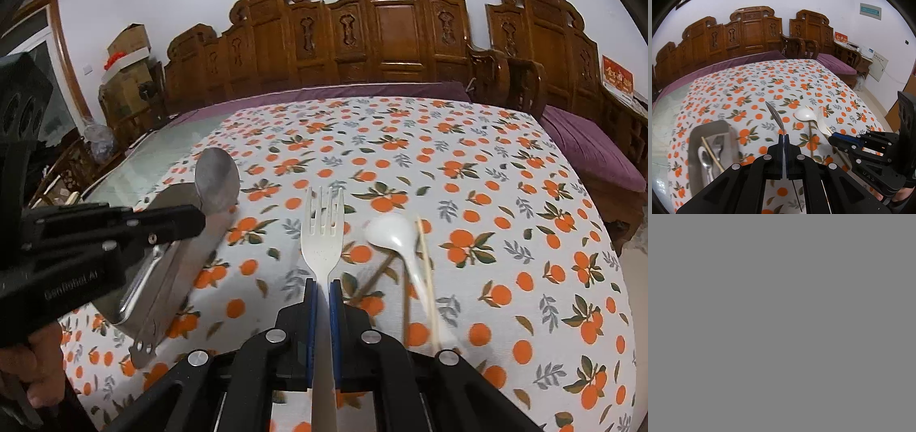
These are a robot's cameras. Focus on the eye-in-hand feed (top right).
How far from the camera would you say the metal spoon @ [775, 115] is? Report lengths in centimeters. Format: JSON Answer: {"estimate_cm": 14.8}
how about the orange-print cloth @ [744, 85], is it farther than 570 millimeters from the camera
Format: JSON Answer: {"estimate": false}
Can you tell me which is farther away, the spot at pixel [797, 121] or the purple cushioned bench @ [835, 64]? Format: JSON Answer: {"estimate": "purple cushioned bench @ [835, 64]"}
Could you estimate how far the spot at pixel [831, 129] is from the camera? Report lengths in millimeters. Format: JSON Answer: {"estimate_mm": 267}
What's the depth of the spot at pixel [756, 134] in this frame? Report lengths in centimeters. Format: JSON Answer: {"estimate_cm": 24.8}
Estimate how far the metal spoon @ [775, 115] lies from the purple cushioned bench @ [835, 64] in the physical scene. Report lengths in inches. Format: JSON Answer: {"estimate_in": 41.1}
